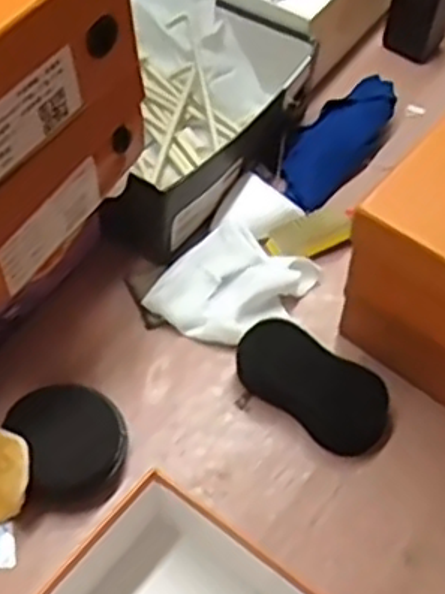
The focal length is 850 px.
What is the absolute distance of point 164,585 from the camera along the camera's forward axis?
1.944 feet

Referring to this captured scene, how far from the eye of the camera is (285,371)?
2.258 feet

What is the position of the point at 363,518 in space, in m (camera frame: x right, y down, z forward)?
(0.104, 0.165, 0.635)

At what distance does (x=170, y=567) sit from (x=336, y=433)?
0.168 m

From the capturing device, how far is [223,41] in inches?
33.28

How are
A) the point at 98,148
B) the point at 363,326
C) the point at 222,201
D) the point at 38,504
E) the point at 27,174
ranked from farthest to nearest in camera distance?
the point at 222,201 > the point at 363,326 > the point at 38,504 > the point at 98,148 > the point at 27,174

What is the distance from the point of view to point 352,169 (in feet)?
2.712

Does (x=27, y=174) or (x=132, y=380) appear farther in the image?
(x=132, y=380)

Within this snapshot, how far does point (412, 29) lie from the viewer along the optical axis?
35.52 inches

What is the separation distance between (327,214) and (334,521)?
27.3cm

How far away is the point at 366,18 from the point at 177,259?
348 millimetres

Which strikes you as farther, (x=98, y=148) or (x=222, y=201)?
(x=222, y=201)

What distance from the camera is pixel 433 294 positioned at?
23.33 inches

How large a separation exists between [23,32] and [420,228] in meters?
0.281

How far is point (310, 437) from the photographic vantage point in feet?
2.227

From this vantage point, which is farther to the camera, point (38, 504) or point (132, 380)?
point (132, 380)

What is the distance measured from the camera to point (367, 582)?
60.7 cm

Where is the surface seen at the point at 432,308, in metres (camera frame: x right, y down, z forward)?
(0.148, 0.008, 0.606)

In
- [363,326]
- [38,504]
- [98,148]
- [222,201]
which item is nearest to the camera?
[98,148]

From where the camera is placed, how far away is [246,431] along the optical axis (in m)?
0.683

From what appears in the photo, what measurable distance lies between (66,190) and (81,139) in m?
0.036

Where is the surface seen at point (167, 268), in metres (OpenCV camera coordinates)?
(-0.050, -0.025, 0.756)

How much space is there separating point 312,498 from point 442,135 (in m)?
0.286
